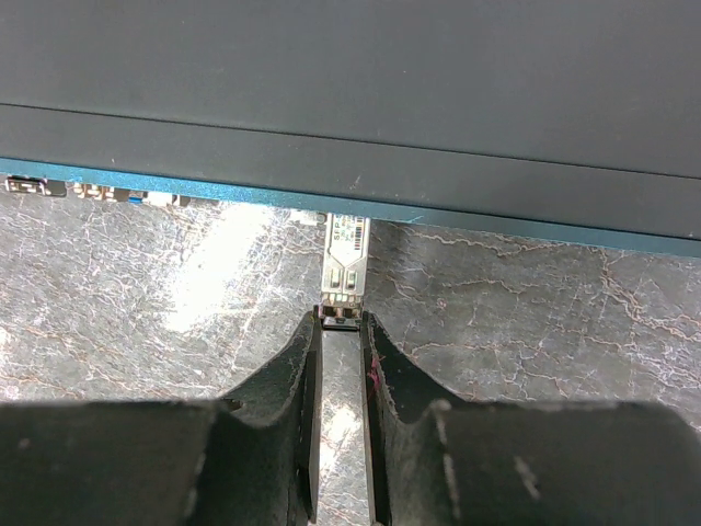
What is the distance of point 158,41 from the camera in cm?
12.1

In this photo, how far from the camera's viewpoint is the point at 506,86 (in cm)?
11.3

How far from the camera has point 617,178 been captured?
4.44 inches

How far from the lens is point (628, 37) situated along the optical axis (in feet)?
0.357

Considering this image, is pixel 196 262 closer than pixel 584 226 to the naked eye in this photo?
No

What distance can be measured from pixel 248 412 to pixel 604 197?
0.105m

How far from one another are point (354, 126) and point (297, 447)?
0.280ft

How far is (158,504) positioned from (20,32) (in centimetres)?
15.3

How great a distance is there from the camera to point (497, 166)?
0.116m

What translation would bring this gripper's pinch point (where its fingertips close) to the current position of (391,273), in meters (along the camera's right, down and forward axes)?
(0.018, -0.017, 0.016)

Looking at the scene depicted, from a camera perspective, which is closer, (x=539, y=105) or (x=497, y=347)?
(x=539, y=105)

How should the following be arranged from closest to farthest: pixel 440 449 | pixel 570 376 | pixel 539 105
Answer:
pixel 440 449
pixel 539 105
pixel 570 376

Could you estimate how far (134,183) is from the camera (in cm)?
12.7

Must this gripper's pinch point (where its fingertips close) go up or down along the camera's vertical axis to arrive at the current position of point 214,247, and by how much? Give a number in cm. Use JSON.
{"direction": "up", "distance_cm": 2.8}

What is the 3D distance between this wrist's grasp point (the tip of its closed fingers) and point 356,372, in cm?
3.2

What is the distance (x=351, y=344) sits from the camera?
170 mm

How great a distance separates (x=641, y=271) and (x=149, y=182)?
17.1cm

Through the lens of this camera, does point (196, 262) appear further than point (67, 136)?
Yes

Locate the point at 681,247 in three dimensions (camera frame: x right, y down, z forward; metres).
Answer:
(0.090, -0.005, 0.114)

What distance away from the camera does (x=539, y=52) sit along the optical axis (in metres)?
0.111

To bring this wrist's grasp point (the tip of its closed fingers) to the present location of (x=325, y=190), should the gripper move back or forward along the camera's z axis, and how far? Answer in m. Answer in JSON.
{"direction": "back", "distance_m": 0.028}

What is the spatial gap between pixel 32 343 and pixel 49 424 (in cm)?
19.0

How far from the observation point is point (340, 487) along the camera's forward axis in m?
0.177

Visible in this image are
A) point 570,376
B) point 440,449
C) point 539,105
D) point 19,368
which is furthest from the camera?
point 19,368

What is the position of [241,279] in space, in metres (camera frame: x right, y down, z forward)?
(-0.043, 0.006, 0.171)

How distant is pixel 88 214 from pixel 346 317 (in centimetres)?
12.0

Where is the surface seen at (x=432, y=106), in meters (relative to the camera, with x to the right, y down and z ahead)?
(0.023, -0.043, 0.116)
